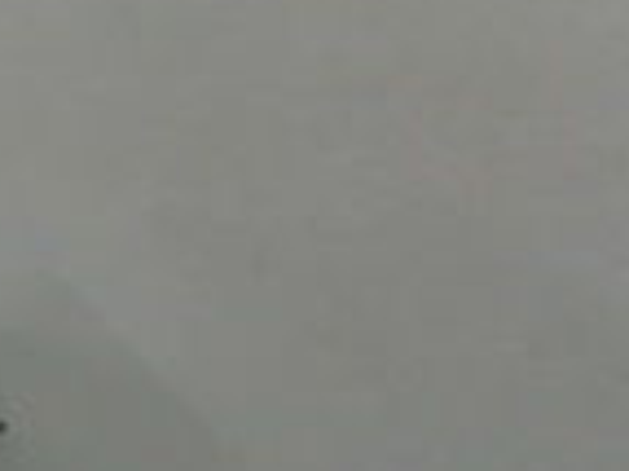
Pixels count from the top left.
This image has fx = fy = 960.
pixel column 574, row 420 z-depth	10 cm
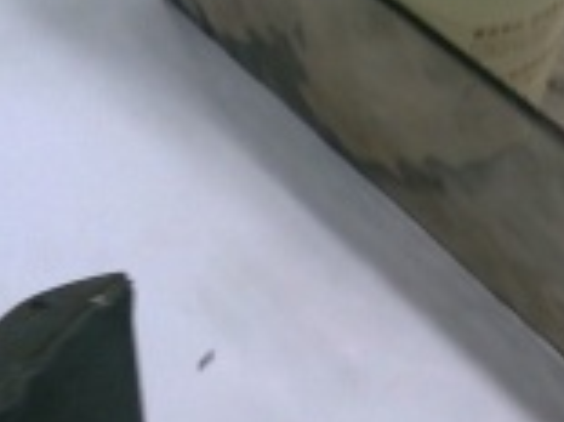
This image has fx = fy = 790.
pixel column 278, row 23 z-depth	23 cm
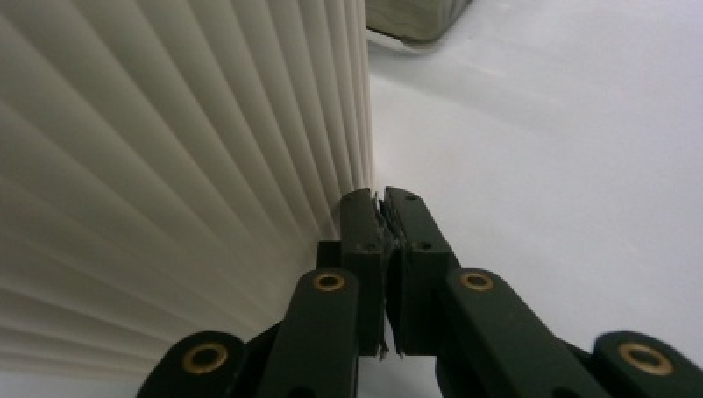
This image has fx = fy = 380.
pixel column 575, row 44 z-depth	16 cm
